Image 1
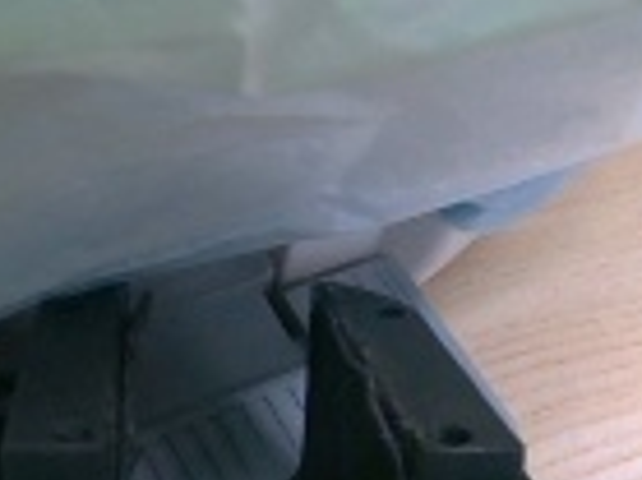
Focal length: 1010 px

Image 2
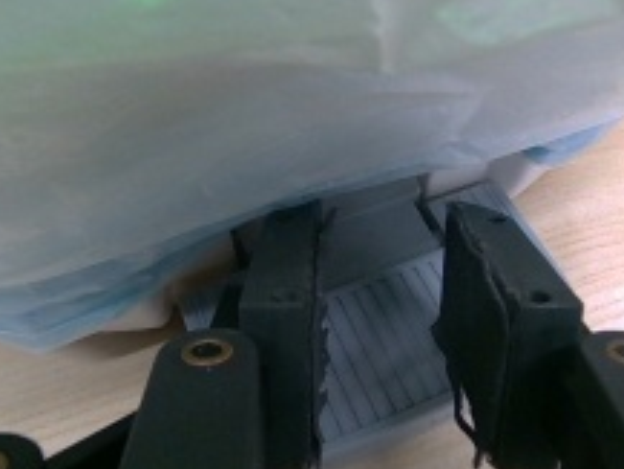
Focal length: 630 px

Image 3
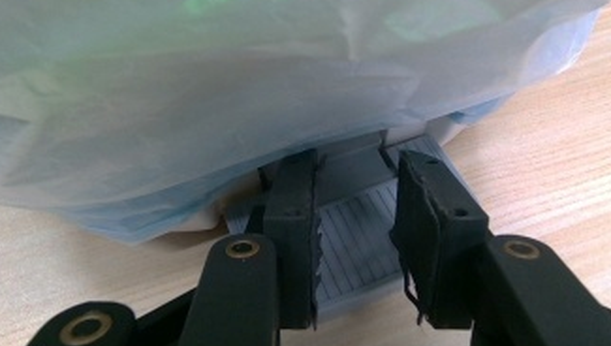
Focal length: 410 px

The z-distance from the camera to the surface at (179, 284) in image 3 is 11 centimetres.
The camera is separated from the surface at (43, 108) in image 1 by 7 centimetres.
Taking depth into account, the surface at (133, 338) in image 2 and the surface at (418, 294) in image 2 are 5 centimetres apart.
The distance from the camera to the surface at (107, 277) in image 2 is 9 centimetres.
